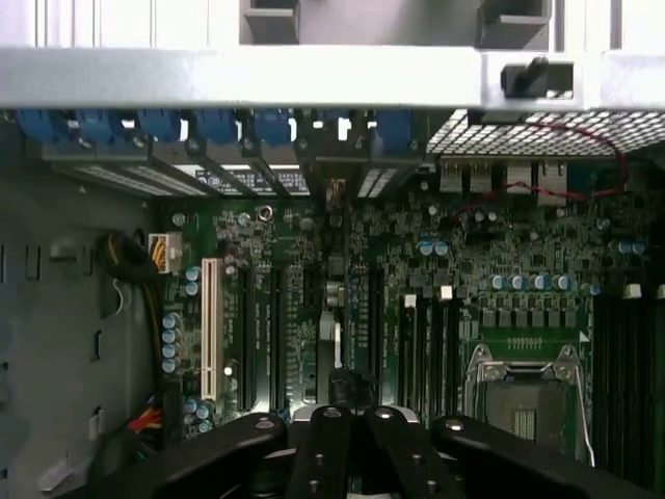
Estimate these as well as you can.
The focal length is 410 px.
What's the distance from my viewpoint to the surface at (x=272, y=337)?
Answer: approx. 0.260 meters
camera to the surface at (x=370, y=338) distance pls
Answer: approx. 0.259 meters
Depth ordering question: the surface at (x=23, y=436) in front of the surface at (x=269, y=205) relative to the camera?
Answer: yes
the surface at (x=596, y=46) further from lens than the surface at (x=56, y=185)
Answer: yes
